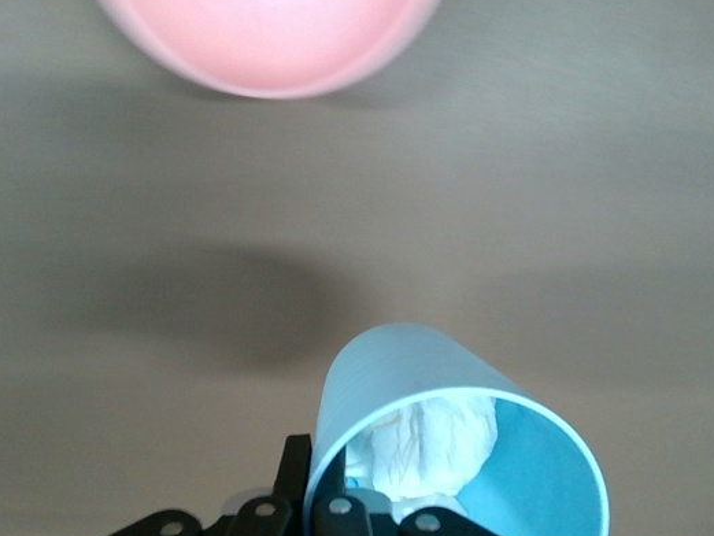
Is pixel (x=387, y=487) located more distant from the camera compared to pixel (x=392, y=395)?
yes
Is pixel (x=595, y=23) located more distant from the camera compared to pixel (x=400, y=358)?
yes
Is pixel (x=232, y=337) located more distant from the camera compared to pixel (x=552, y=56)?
yes
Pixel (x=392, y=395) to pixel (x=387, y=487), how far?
about 64 mm
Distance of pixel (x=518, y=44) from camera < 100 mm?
no
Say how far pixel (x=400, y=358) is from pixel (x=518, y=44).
about 176 mm
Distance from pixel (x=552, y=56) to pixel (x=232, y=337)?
about 224 mm
